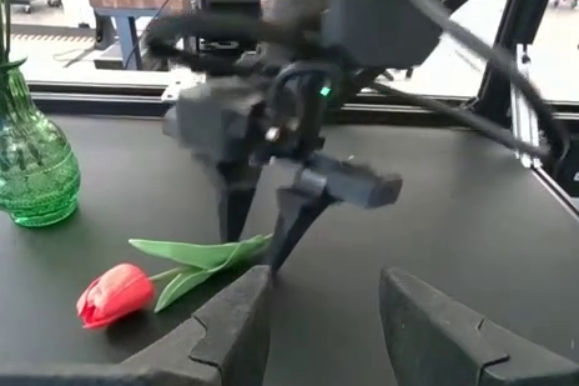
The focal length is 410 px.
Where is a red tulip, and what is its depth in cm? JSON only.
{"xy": [120, 292], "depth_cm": 25.1}
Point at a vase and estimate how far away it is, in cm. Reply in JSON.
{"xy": [23, 156], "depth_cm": 31.3}
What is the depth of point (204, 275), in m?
0.294
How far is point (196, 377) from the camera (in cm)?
5.3
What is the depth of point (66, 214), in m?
0.349
